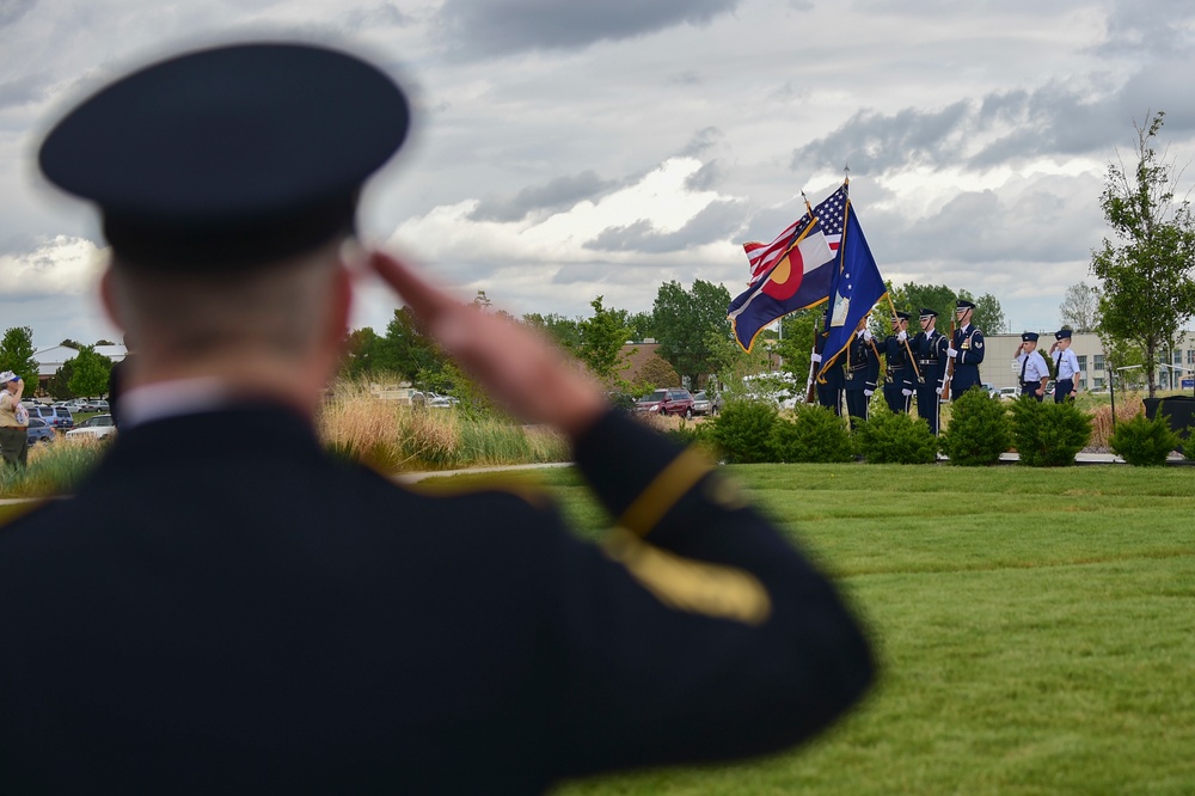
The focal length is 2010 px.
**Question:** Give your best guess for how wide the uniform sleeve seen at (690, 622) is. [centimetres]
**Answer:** 20.6 centimetres.

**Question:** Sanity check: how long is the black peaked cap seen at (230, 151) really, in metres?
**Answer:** 0.264 metres.

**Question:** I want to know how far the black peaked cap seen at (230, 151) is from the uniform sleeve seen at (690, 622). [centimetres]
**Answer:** 47.6 centimetres.

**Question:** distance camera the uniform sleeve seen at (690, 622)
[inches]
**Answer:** 57.1 inches.

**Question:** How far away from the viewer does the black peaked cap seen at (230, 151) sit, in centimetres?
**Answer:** 145.3 centimetres.

